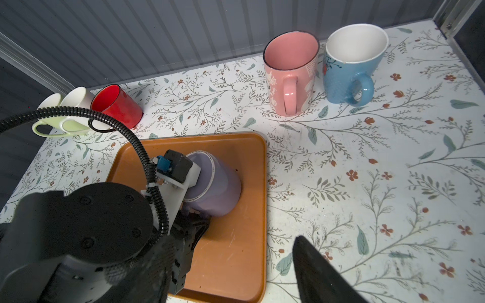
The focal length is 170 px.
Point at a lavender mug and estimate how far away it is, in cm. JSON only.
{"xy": [220, 183], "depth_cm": 25.2}
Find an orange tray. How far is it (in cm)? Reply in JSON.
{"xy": [236, 249], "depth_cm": 27.3}
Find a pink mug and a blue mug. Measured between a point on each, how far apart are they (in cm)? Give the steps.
Pink mug: at (288, 76), depth ≈ 25.8 cm
Blue mug: at (352, 68), depth ≈ 24.9 cm
Gap in the image plane ≈ 9.0 cm
Depth gap = 25.8 − 24.9 = 0.9 cm
Total distance = √(gap in the image plane² + depth gap²) = √(9.0² + 0.9²) = 9.0 cm
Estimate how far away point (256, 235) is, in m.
0.274
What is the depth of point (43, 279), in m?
0.090
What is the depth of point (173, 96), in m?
0.493
